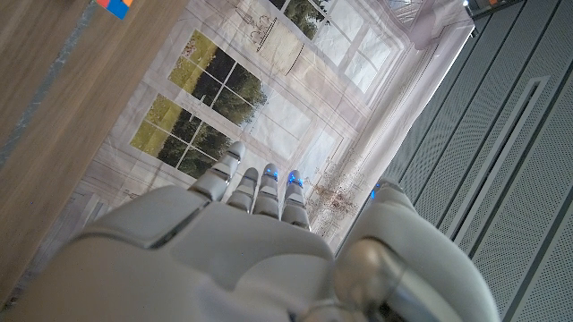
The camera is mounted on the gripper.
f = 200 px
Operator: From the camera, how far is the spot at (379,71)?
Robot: It's 72.2 cm away.
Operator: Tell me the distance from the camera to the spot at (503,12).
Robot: Its depth is about 150.7 cm.
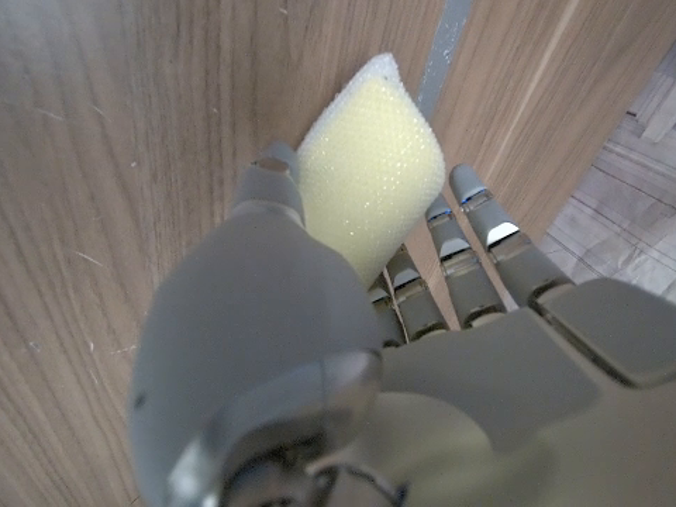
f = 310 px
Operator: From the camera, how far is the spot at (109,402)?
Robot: It's 24.0 cm away.
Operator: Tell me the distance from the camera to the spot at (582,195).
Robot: Its depth is about 33.7 cm.
